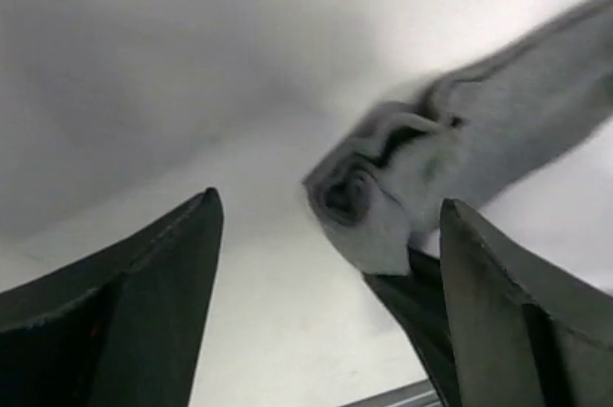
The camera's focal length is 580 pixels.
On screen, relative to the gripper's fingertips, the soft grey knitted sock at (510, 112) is higher.
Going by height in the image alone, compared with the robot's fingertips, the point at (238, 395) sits lower.
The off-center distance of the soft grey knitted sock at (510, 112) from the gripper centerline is 7.2 centimetres right.
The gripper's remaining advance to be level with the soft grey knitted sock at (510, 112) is 8.6 centimetres.
